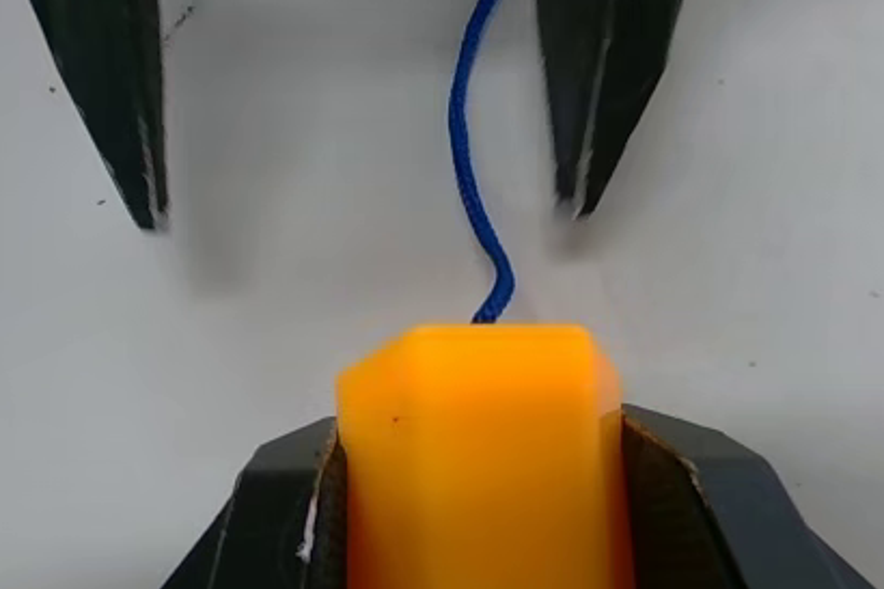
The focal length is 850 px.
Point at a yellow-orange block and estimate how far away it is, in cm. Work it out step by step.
Pixel: (488, 512)
Endpoints: (348, 486), (622, 473)
Size in pixels = √((622 - 348)² + (486 - 473)²) = 274 px
Real size ≈ 2.8 cm
Distance from the camera = focal length × real size / size in pixels = 850 × 2.8 / 274 = 8.7 cm
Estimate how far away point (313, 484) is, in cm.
7.6
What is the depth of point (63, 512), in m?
0.105
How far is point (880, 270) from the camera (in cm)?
11.1
